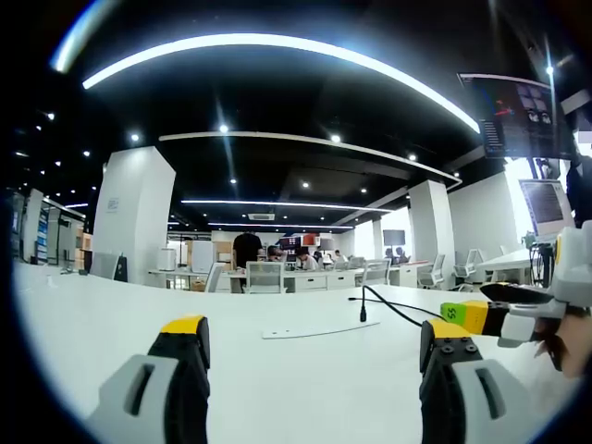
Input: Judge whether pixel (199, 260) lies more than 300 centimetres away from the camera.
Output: No.
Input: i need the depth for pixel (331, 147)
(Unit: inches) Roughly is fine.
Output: About 132 inches from the camera.
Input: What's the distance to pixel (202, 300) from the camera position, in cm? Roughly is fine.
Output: Somewhere near 70 centimetres.
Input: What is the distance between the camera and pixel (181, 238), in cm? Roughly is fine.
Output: Depth: 545 centimetres.
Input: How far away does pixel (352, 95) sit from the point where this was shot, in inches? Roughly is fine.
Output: Depth: 85 inches.
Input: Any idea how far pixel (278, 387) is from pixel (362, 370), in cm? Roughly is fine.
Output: Around 13 centimetres, point to point.
